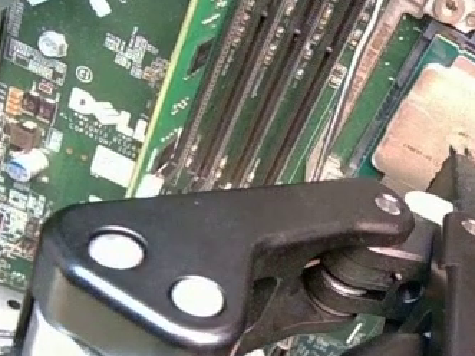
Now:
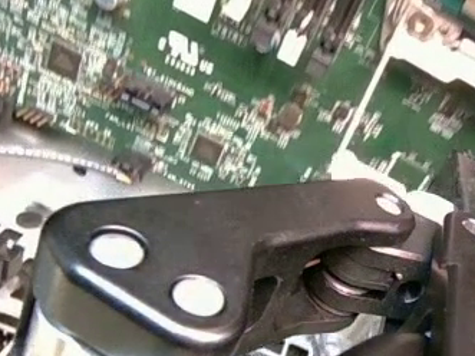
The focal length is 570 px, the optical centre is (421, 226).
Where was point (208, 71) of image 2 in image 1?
hidden
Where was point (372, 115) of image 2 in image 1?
hidden
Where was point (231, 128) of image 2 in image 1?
hidden
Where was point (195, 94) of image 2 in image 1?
hidden
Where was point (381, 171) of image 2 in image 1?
hidden
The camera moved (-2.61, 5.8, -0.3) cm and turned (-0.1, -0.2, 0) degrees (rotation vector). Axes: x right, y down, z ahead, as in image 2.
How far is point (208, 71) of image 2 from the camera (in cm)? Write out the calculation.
Same point in image 1: hidden, so can't triangulate
Estimated depth ~ 20.8 cm
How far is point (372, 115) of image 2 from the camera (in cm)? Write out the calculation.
Same point in image 1: hidden, so can't triangulate
Estimated depth ~ 21.6 cm
